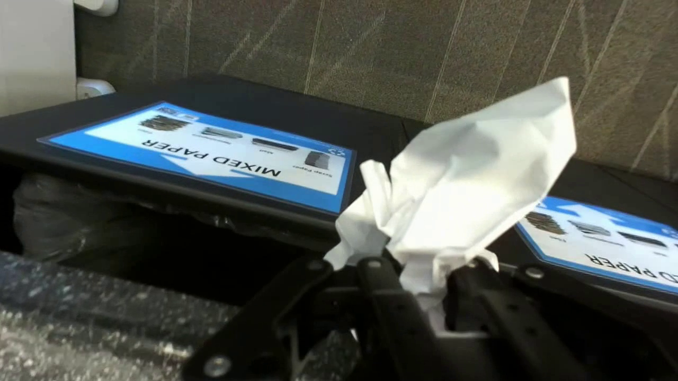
which of the spot at pixel x=420, y=114 and the spot at pixel x=343, y=154 does the camera see from farther away
the spot at pixel x=420, y=114
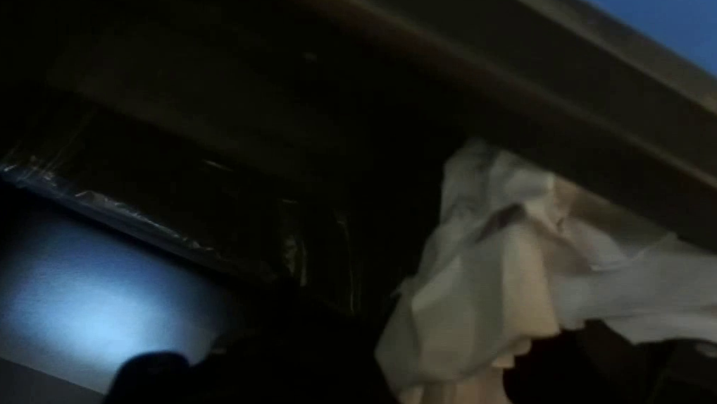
which of the spot at pixel x=301, y=18 and the spot at pixel x=137, y=264 does the camera see from farther away
the spot at pixel x=137, y=264
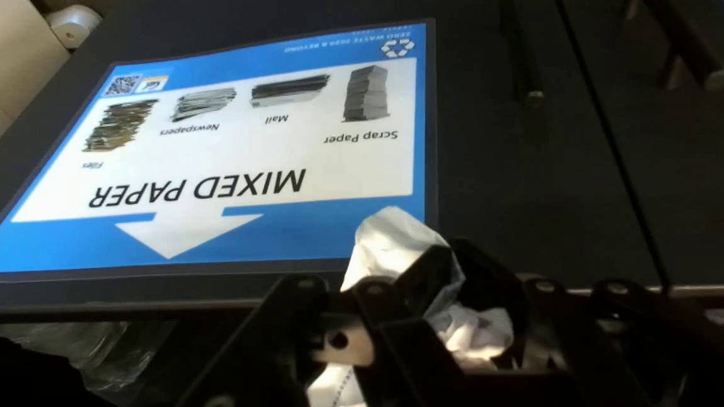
which of the spot at pixel x=295, y=216 and the spot at pixel x=638, y=401 does the camera see from farther away
the spot at pixel x=295, y=216
